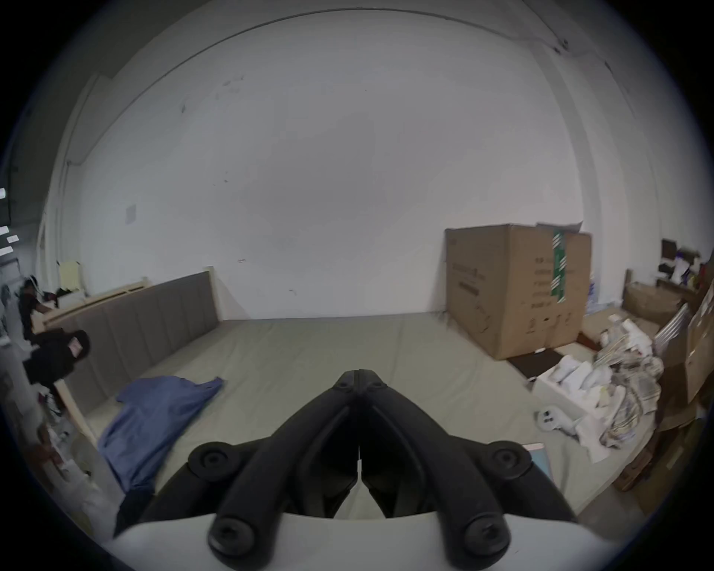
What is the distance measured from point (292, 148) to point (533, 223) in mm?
1644

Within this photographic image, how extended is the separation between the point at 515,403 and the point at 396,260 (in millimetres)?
933

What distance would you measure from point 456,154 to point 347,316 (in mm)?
1204

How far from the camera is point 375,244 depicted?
1174 mm

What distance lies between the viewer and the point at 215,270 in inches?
48.51

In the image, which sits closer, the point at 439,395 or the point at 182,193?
the point at 439,395

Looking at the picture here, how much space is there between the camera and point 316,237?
1.174 m

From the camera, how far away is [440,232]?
3.754ft

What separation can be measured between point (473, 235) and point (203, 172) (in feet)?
5.623

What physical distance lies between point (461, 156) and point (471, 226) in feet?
1.455

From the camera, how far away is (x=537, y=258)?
55.5cm

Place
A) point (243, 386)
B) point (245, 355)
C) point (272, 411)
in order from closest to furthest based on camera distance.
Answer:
point (272, 411) → point (243, 386) → point (245, 355)

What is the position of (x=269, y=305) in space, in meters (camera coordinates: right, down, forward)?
(-0.558, 0.128, 1.270)

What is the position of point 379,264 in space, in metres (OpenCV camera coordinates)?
(0.127, -0.119, 1.197)

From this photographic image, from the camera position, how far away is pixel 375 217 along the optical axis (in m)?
1.142

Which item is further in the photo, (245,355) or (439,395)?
(245,355)

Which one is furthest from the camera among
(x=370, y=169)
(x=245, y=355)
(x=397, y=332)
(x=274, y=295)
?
(x=274, y=295)

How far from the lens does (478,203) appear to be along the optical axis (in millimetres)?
1087

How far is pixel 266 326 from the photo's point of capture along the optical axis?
115.1cm

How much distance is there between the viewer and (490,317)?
70.3cm

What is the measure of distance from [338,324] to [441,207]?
2.917ft

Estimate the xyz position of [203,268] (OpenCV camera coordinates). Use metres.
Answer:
(-1.074, -0.118, 1.232)

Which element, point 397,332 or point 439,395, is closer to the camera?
point 439,395
